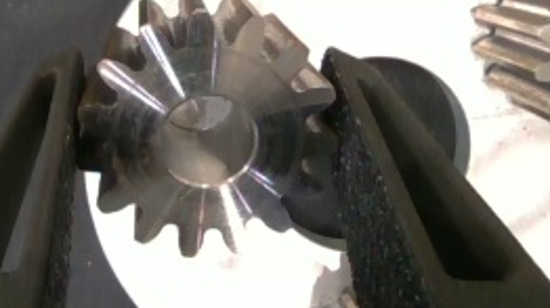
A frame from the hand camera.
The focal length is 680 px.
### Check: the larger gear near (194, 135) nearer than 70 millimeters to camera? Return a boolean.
false

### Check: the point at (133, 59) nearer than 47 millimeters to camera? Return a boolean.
false

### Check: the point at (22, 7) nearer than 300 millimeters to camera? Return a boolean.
true

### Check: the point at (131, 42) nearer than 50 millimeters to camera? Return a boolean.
false

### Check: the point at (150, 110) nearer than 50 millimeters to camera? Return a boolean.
false

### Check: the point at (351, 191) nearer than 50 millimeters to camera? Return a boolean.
false

